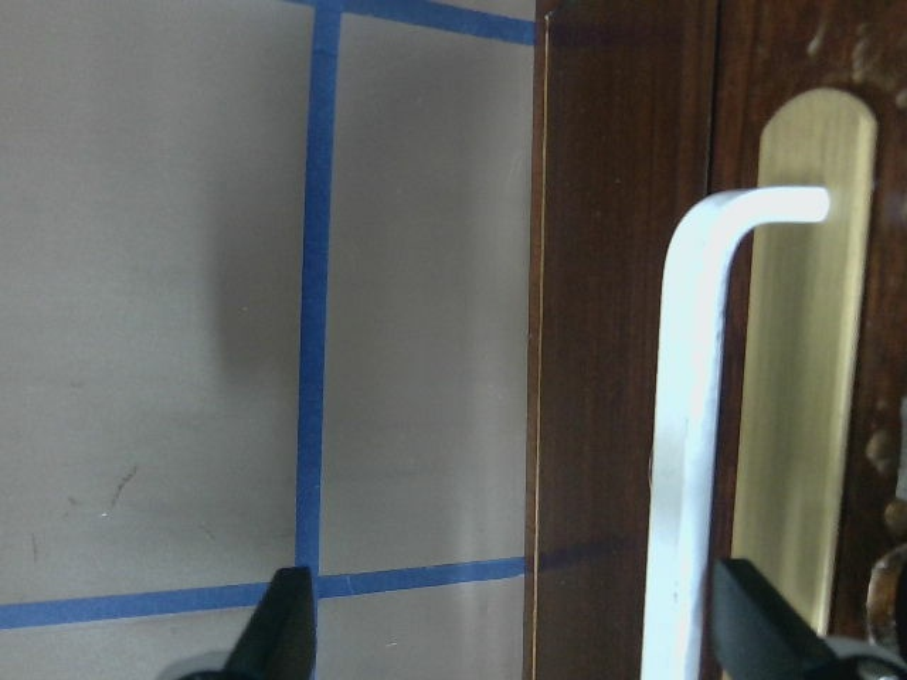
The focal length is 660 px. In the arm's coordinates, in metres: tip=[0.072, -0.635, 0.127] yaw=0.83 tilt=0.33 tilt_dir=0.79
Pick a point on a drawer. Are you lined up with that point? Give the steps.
Drawer: at (794, 43)
Spot straight below the gripper: (390, 442)
Gap right in the picture ≈ 0.066 m
Gap up in the picture ≈ 0.125 m
Picture right, in the arm's axes = (cos(yaw), sin(yaw)) = (cos(0.83), sin(0.83)) = (0.675, 0.738)
Picture up, in the arm's axes = (-sin(yaw), cos(yaw)) = (-0.738, 0.675)
Move = gap right × picture right + gap up × picture up = 0.066 × (0.675, 0.738) + 0.125 × (-0.738, 0.675) = (-0.048, 0.133) m
Target = tip + move = (0.072, -0.635) + (-0.048, 0.133) = (0.024, -0.502) m
Distance to move = √((-0.048)² + 0.133²) = 0.141 m
Lined up (within 0.02 m)? 0.141 ≥ 0.02, so no
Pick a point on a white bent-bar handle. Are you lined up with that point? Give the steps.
White bent-bar handle: at (688, 424)
Spot straight below the gripper: (390, 442)
Gap right in the picture ≈ 0.033 m
Gap up in the picture ≈ 0.041 m
Picture right, in the arm's axes = (cos(yaw), sin(yaw)) = (cos(0.83), sin(0.83)) = (0.675, 0.738)
Picture up, in the arm's axes = (-sin(yaw), cos(yaw)) = (-0.738, 0.675)
Move = gap right × picture right + gap up × picture up = 0.033 × (0.675, 0.738) + 0.041 × (-0.738, 0.675) = (-0.008, 0.052) m
Target = tip + move = (0.072, -0.635) + (-0.008, 0.052) = (0.064, -0.583) m
Distance to move = √((-0.008)² + 0.052²) = 0.053 m
Lined up (within 0.02 m)? 0.053 ≥ 0.02, so no
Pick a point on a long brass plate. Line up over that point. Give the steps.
Long brass plate: at (808, 354)
Spot straight below the gripper: (390, 442)
Gap right in the picture ≈ 0.062 m
Gap up in the picture ≈ 0.055 m
Picture right, in the arm's axes = (cos(yaw), sin(yaw)) = (cos(0.83), sin(0.83)) = (0.675, 0.738)
Picture up, in the arm's axes = (-sin(yaw), cos(yaw)) = (-0.738, 0.675)
Move = gap right × picture right + gap up × picture up = 0.062 × (0.675, 0.738) + 0.055 × (-0.738, 0.675) = (0.001, 0.083) m
Target = tip + move = (0.072, -0.635) + (0.001, 0.083) = (0.073, -0.552) m
Distance to move = √(0.001² + 0.083²) = 0.083 m
Already lined up (within 0.02 m)? 0.083 ≥ 0.02, so no
